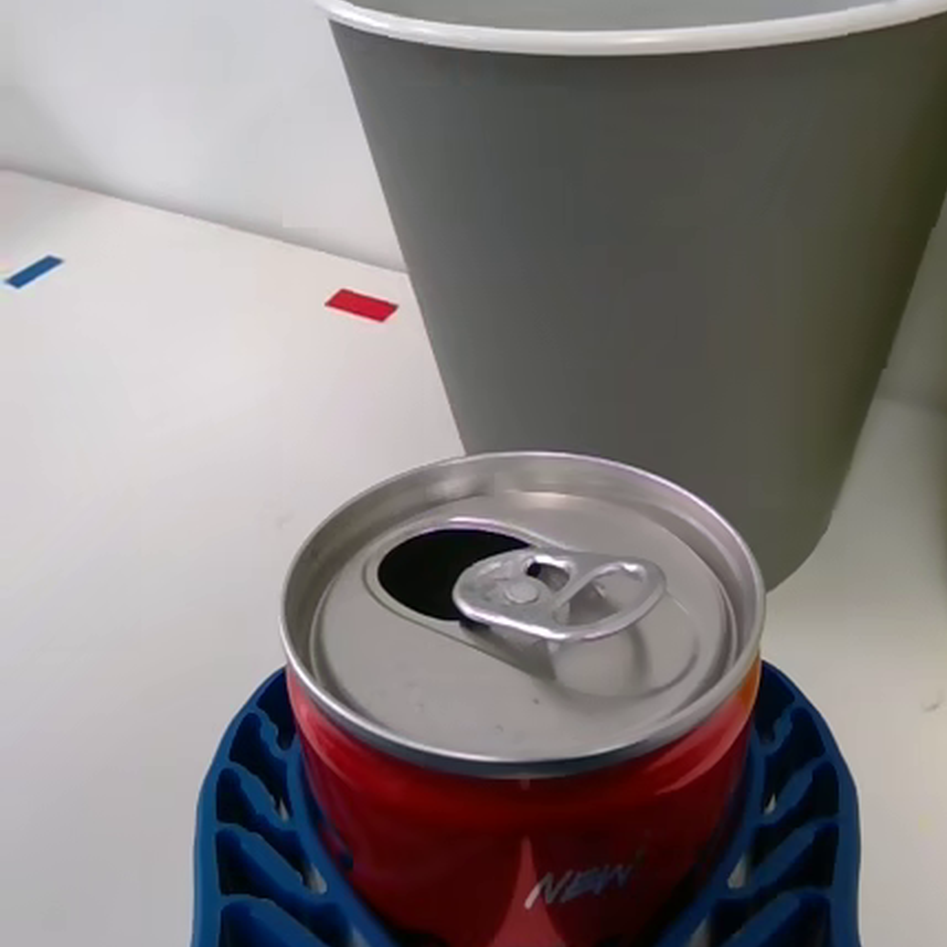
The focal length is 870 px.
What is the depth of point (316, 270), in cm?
55.7
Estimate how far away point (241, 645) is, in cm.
33.9
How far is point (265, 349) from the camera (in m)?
0.493
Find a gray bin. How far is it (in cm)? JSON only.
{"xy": [685, 193], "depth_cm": 20.1}
